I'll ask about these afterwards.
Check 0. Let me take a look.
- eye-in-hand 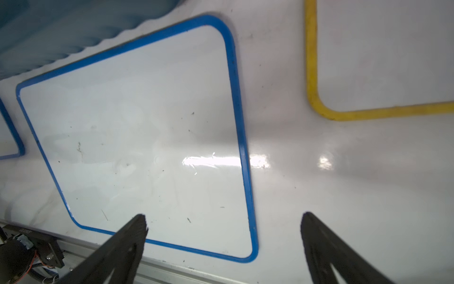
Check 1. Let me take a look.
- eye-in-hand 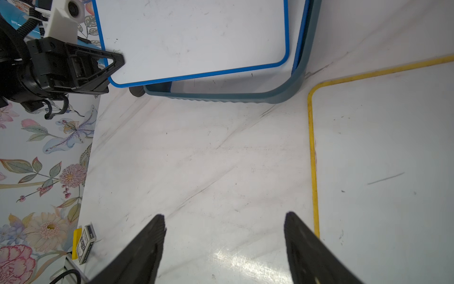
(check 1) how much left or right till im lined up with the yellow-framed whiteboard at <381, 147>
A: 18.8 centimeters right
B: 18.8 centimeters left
A
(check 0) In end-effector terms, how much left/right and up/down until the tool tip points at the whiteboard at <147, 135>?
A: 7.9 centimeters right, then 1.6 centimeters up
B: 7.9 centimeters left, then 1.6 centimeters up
B
